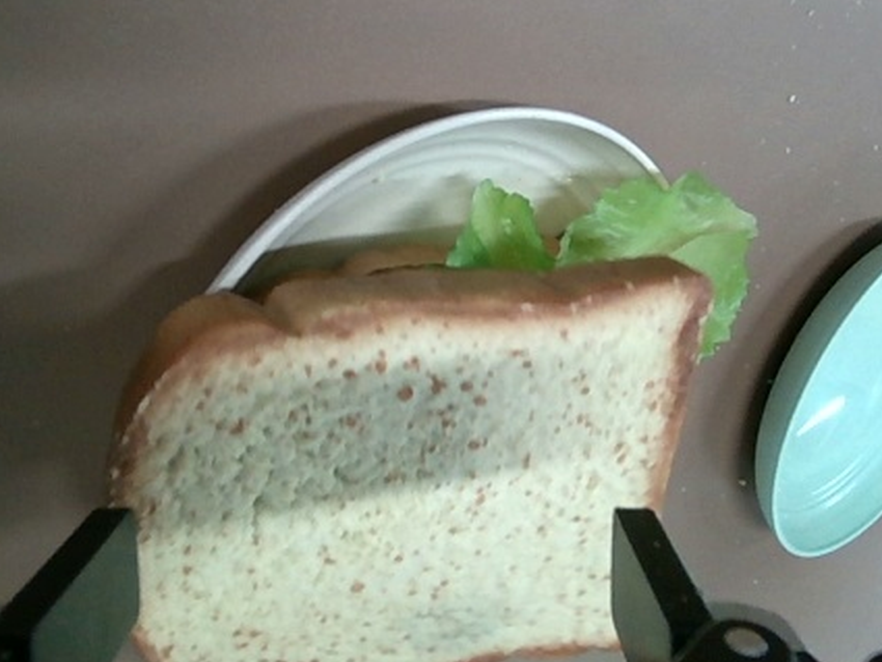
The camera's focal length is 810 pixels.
Which way should you move, and how far in each direction, so you point directly at the bread slice located at (376, 470) in m?
left 0.002 m, up 0.003 m
Estimate how far from the lens the blue plate located at (880, 368) is.
(A) 0.841 m
(B) 0.468 m
B
Which way is the blue plate located at (880, 368) from the gripper, left or right?
(A) right
(B) left
A
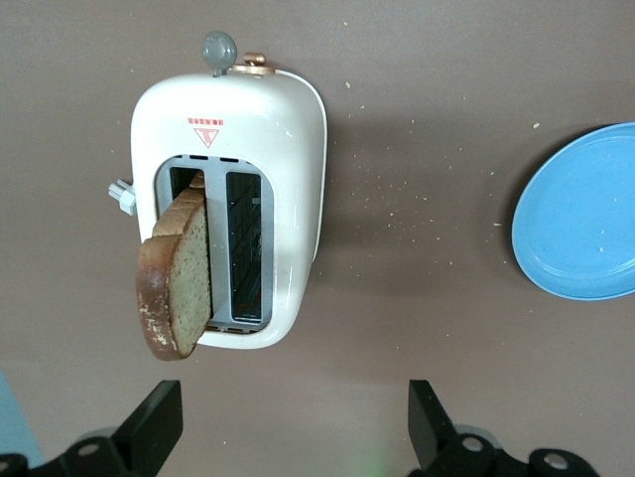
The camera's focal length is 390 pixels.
Which way should you move, and how far in each direction, so you point directly at the bread slice located at (173, 272)?
(A) left 0.079 m, up 0.038 m
(B) left 0.079 m, down 0.038 m
(C) right 0.079 m, down 0.038 m
(D) right 0.079 m, up 0.038 m
A
Estimate how far from the lens the blue plate located at (573, 218) is.
(A) 0.418 m
(B) 0.094 m
(C) 0.044 m
(D) 0.198 m
A
Which way is the blue plate located at (573, 218) from the gripper, left or right?
(A) right
(B) left
A
